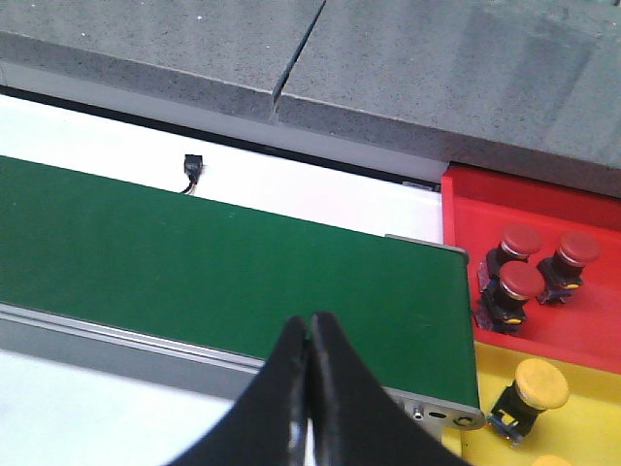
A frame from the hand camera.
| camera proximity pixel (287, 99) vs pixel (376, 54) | pixel (287, 99) |
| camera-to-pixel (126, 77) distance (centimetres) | 57.3 |
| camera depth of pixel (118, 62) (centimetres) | 56.1 |
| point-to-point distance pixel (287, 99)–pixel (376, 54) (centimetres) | 17.8 |
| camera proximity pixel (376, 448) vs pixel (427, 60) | pixel (376, 448) |
